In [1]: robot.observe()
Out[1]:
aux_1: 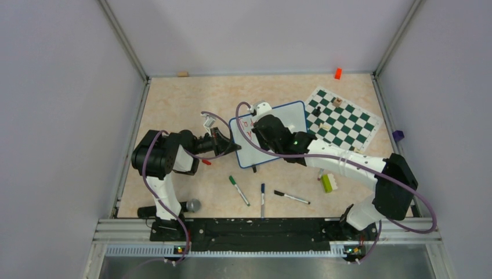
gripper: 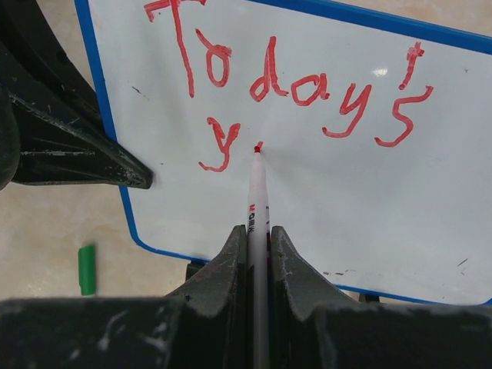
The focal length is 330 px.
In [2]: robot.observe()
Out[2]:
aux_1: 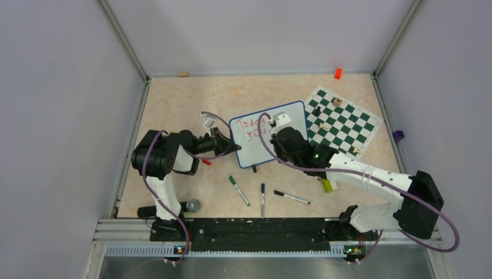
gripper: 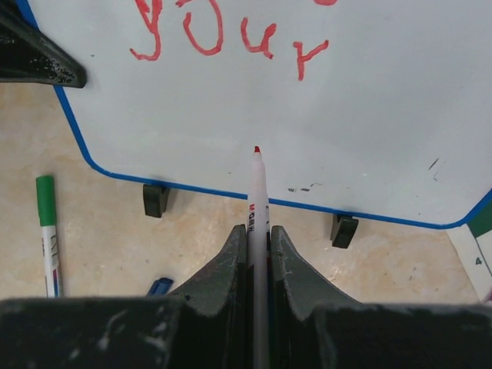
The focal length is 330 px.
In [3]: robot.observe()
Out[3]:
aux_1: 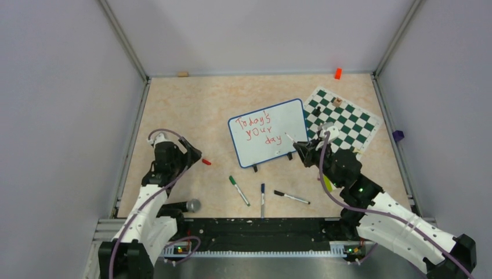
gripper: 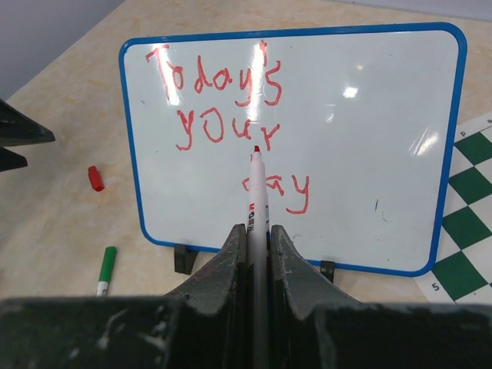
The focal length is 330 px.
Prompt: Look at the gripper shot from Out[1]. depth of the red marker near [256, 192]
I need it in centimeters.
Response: 15.8

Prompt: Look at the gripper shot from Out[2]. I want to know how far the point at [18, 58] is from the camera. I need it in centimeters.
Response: 19.2

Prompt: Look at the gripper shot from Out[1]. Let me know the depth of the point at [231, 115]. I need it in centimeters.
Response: 17.3

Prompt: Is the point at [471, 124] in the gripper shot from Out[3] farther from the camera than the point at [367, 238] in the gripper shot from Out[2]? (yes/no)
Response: Yes

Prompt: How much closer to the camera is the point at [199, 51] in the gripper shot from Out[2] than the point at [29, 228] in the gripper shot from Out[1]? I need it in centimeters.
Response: 13.1

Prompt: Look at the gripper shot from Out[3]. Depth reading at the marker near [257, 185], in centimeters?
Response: 16.0

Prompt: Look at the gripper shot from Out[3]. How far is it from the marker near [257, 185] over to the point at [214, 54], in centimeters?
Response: 17.6

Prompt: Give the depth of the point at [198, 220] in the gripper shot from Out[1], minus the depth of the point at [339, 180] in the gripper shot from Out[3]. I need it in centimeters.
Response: -4.3

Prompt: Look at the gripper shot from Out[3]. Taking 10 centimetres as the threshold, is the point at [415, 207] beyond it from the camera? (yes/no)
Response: Yes

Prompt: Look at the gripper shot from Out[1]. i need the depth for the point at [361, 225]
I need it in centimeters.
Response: 21.5

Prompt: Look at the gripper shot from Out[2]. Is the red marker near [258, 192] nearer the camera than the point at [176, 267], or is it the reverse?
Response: red marker near [258, 192]

